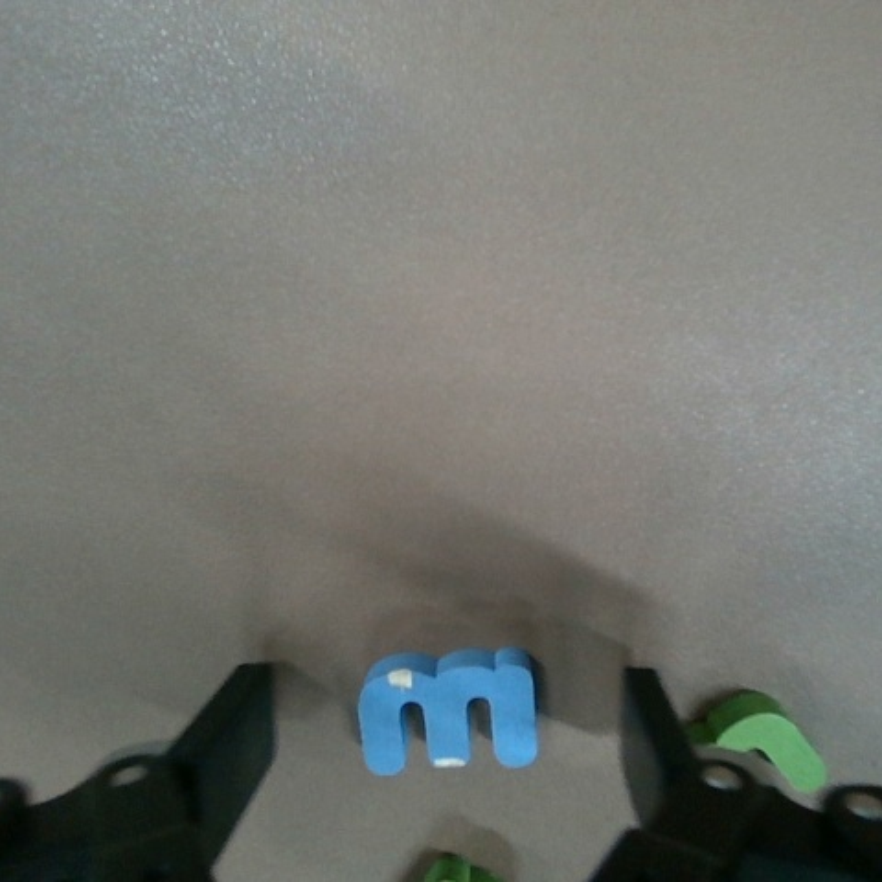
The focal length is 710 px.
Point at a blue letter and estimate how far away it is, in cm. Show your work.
Position in the image: (441, 688)
Opposite edges: (444, 656), (450, 766)
Size in pixels = sqrt((450 - 444)^2 + (766 - 656)^2) = 110 px
Physical size ≈ 2.3 cm
Depth = focal length * physical size / size in pixels = 710 * 2.3 / 110 = 14.8 cm
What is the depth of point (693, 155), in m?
0.130
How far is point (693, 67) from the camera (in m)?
0.127
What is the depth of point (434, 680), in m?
0.144
